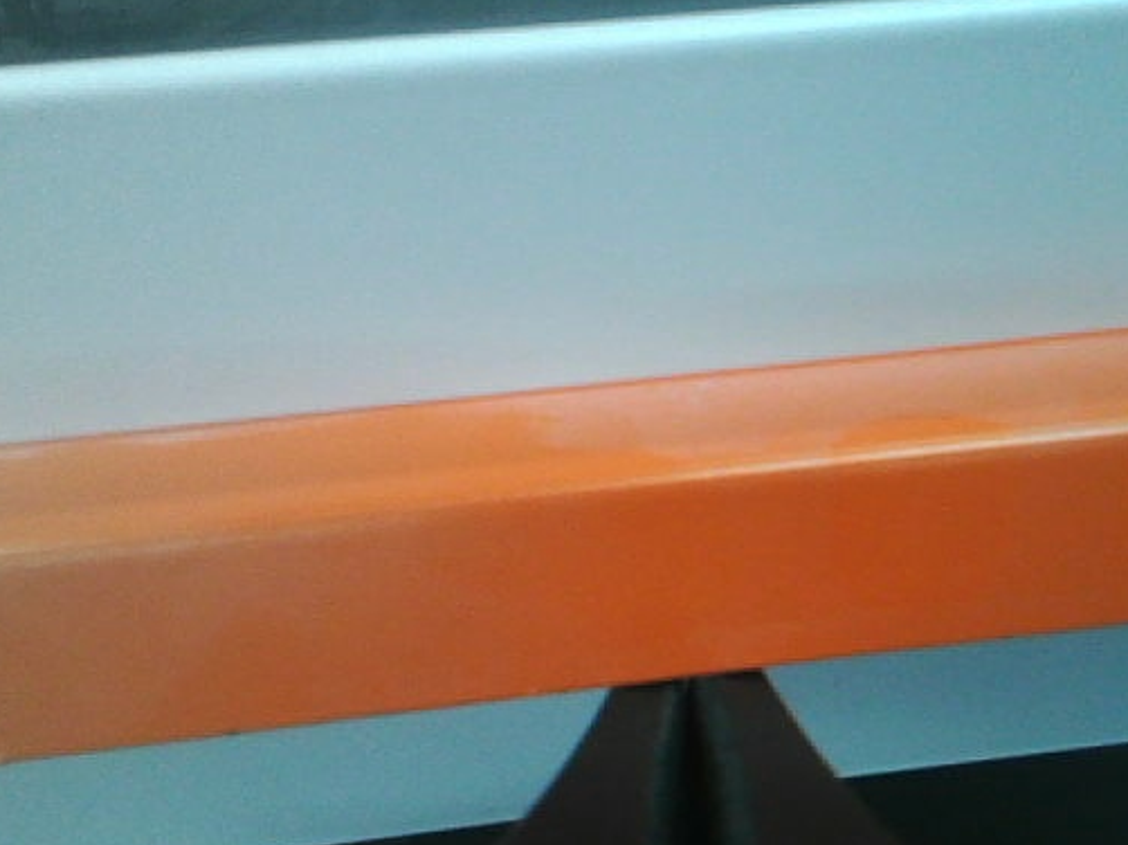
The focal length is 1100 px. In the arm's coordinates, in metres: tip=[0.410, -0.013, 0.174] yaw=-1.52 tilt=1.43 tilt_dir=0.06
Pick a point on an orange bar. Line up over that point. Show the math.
Orange bar: at (216, 578)
Going straight down, the gripper lands at: (687, 698)
Offset right in the image ≈ -0.045 m
Offset up in the image ≈ -0.004 m
Image right, in the arm's axes = (cos(yaw), sin(yaw)) = (cos(-1.52), sin(-1.52)) = (0.051, -0.999)
Image up, in the arm's axes = (-sin(yaw), cos(yaw)) = (0.999, 0.051)
Move = offset right × image right + offset up × image up = -0.045 × (0.051, -0.999) + (-0.004) × (0.999, 0.051) = (-0.006, 0.045) m
New position = tip + move = (0.410, -0.013) + (-0.006, 0.045) = (0.404, 0.032) m
Distance to move = √((-0.006)² + 0.045²) = 0.045 m
Lined up already (within 0.02 m)? 0.045 ≥ 0.02, so no
